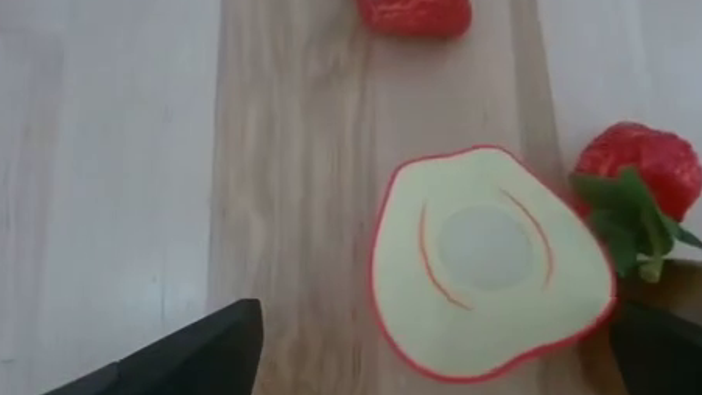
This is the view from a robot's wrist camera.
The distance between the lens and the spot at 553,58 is 156 millimetres.
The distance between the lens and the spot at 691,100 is 152 millimetres.
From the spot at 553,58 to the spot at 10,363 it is 175 millimetres.
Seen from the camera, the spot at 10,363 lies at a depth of 135 millimetres.
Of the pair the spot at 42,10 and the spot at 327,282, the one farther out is the spot at 42,10.
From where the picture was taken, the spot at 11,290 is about 140 millimetres away.
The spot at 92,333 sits 136 millimetres from the camera.
